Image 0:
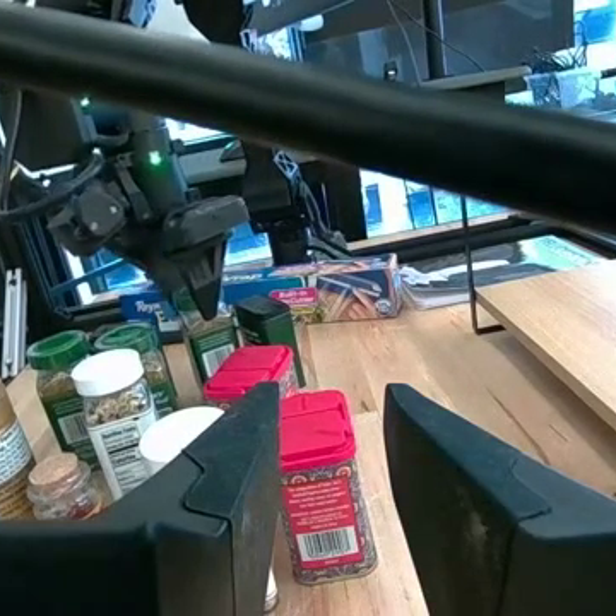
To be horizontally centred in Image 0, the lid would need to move right.
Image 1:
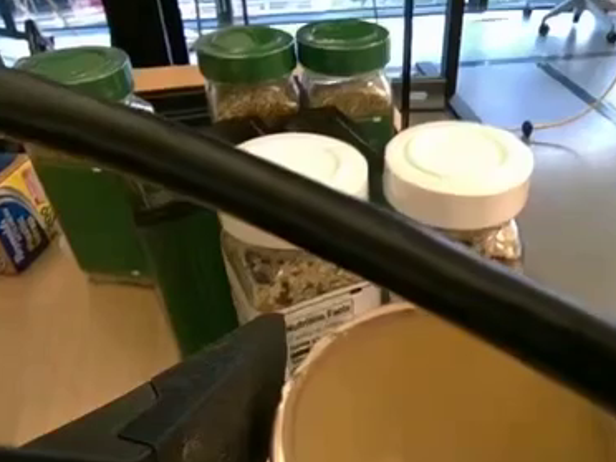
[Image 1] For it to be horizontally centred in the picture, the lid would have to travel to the left.
